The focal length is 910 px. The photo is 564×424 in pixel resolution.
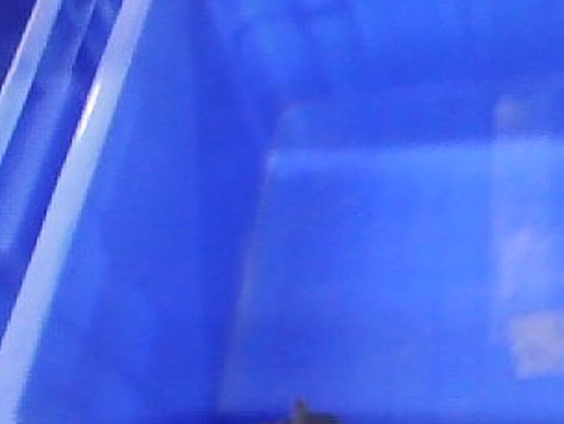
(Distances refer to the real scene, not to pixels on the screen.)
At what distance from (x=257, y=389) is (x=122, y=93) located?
0.173 meters

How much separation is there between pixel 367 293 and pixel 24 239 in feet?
0.610

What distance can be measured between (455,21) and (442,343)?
179 mm

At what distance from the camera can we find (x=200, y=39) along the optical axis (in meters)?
0.485

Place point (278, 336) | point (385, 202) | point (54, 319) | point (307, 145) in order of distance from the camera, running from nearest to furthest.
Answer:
point (54, 319)
point (278, 336)
point (385, 202)
point (307, 145)

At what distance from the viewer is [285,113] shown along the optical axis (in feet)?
1.909

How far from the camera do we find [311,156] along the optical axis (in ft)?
1.833

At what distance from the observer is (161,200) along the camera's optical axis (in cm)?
43.1

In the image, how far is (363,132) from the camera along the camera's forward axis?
557 millimetres

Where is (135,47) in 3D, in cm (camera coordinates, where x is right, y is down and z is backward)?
(-6.7, -7.5, -41.8)

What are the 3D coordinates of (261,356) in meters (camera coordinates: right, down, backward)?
(-0.011, 0.078, -0.487)

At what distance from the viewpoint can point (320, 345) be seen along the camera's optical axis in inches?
18.97

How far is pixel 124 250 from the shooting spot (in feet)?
1.291

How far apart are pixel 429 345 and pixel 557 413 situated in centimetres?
7.0

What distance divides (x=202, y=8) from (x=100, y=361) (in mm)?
211

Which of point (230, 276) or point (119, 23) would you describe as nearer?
point (119, 23)

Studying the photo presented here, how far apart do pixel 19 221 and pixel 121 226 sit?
47 mm

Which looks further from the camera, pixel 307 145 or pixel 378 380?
pixel 307 145

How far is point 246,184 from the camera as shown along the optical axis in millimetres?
535

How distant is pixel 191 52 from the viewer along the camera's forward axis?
0.474 metres

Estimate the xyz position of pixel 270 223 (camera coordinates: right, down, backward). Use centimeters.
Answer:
(-0.7, 0.7, -53.9)

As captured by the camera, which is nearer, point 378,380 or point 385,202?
point 378,380

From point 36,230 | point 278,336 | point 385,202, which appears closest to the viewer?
point 36,230
